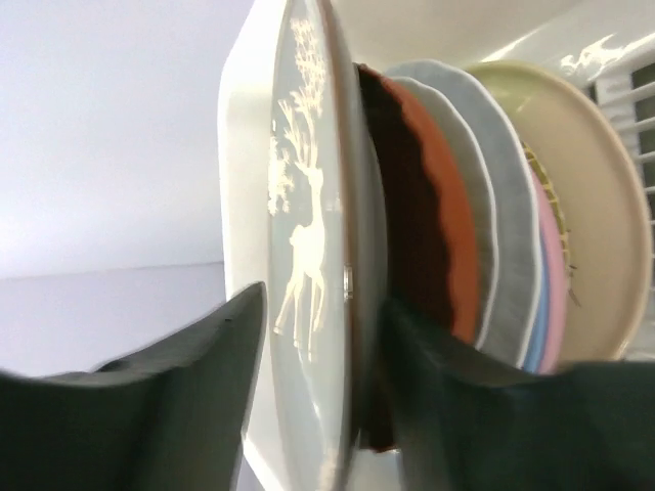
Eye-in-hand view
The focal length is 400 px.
The left/right displacement of the plate at (587,163) relative to the tool tip is 12.1 centimeters right.
The forward distance from the fingertips along the tool axis to the plate at (587,163) is 6.5 centimeters.
